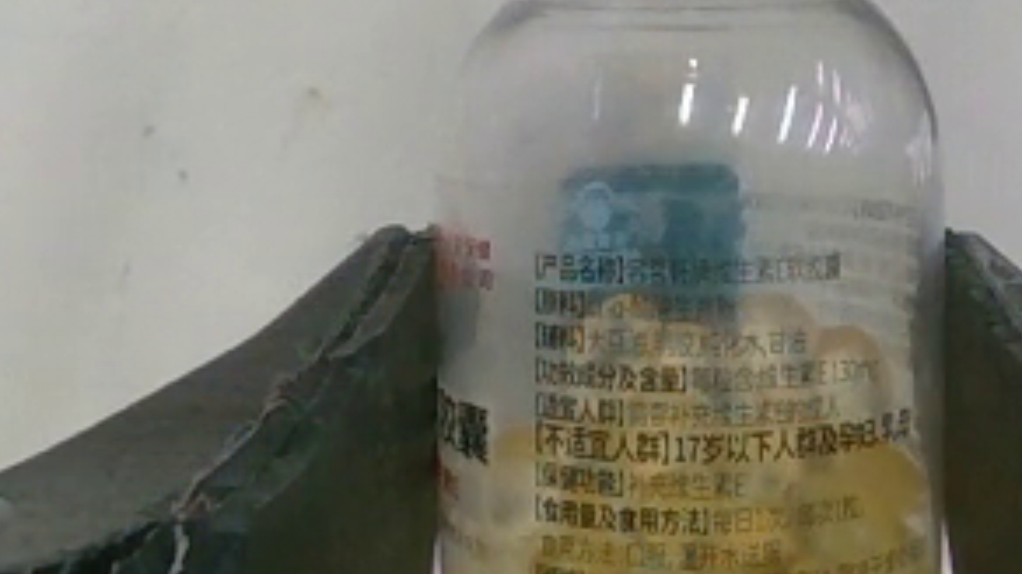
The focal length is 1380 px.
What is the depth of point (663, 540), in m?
0.11
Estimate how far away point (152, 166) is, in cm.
32.4
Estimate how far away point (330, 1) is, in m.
0.35
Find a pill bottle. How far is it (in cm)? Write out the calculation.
Location: (691, 148)
Edges: (446, 327), (939, 327)
Span in the image = 939 - 446 = 493 px
Real span ~ 4.5 cm
Depth = focal length * real span / span in the image = 1380 * 4.5 / 493 = 12.6 cm
